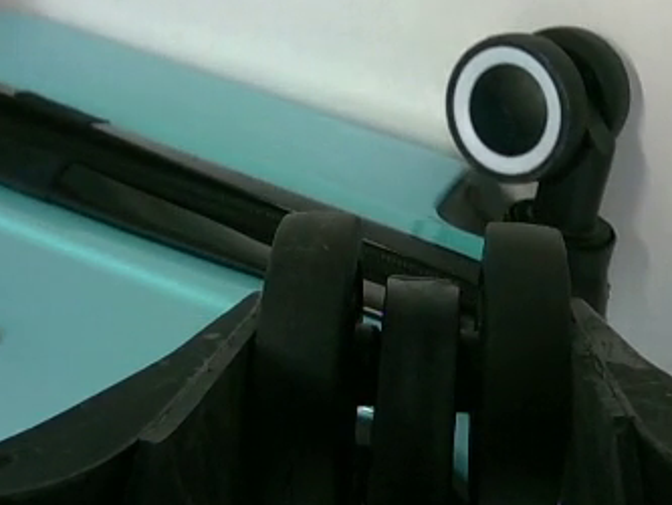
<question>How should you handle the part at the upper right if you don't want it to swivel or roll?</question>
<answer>Grip its stem, not the wheels.</answer>
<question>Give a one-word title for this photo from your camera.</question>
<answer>Caster</answer>
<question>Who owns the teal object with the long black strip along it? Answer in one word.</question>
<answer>Unknown</answer>
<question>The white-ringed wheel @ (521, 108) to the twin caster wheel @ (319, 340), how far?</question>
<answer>Close to 17.7 centimeters.</answer>
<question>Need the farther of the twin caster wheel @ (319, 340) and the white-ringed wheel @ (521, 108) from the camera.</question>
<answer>The white-ringed wheel.</answer>
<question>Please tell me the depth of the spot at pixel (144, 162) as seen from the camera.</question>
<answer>Looks like 27.2 centimeters.</answer>
